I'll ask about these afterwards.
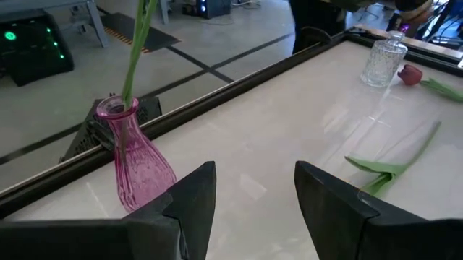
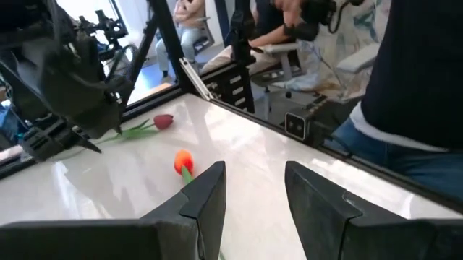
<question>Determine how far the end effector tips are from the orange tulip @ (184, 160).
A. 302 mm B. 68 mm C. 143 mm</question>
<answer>A</answer>
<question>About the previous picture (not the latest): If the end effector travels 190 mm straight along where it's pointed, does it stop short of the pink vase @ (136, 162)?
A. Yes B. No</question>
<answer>B</answer>
